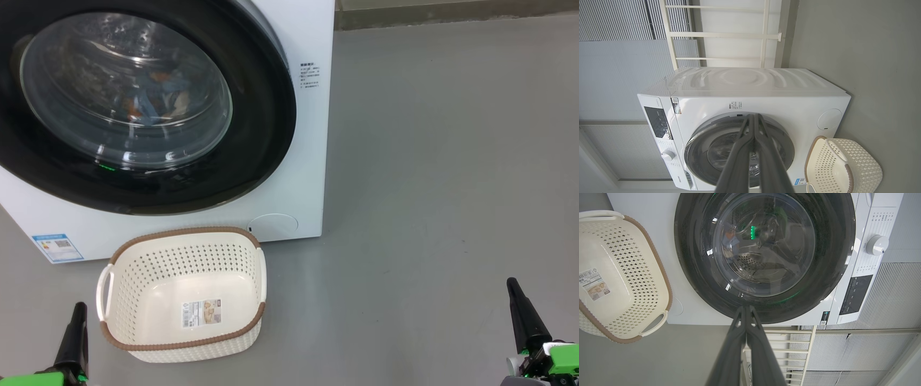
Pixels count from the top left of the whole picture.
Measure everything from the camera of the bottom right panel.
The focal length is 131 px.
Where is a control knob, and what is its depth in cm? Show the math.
Position in the image: (877, 244)
Edge pixels: (874, 255), (879, 235)
Span in the image = sqrt((879 - 874)**2 + (255 - 235)**2) = 21 px
Physical span ~ 5.3 cm
Distance = focal length * physical span / span in the image = 131 * 5.3 / 21 = 33.1 cm
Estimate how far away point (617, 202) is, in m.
0.348
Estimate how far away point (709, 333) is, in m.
1.045
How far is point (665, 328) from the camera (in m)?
0.594
